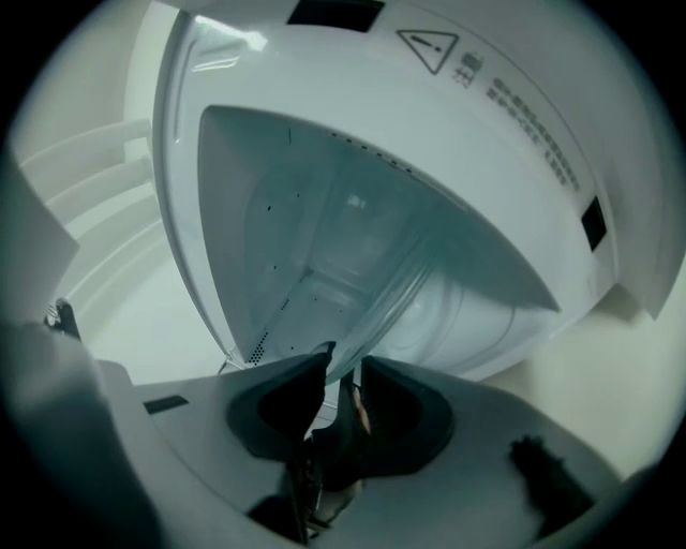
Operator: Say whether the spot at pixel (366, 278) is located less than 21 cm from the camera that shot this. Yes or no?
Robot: No.
